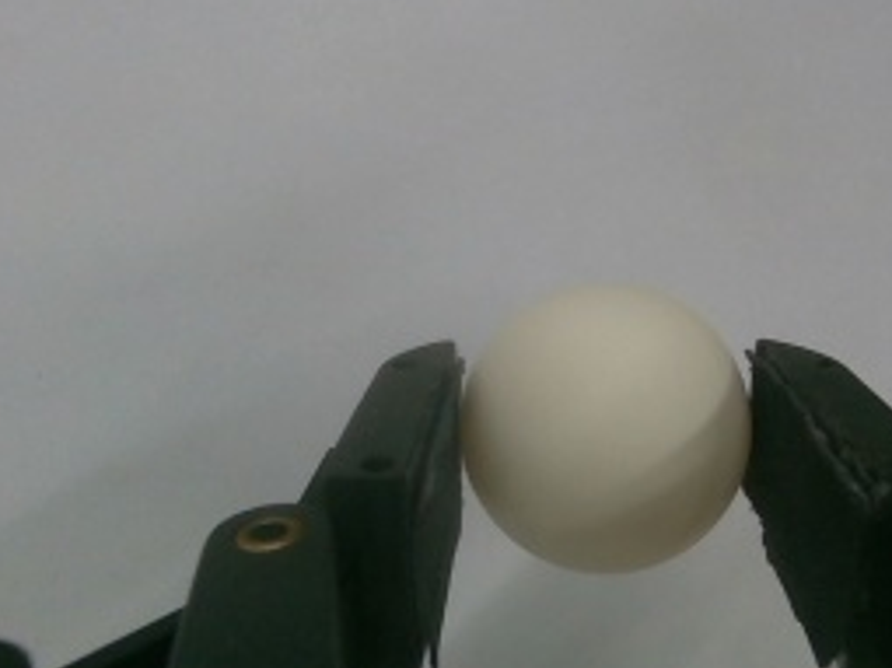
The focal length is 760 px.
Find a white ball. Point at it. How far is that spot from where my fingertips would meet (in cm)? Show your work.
Where the fingertips would meet: at (596, 407), depth ≈ 11.4 cm
White ball: at (606, 400), depth ≈ 7.7 cm
Ahead = object depth − fingertip depth = 7.7 − 11.4 = -3.7 cm
Right of the fingertips ≈ -0.2 cm
Down from the fingertips ≈ -0.3 cm
Straight-line distance = √(ahead² + right² + down²) = √((-3.7)² + (-0.2)² + (-0.3)²) = 3.7 cm
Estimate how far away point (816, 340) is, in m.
0.23
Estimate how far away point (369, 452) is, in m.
0.08
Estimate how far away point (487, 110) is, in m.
0.26
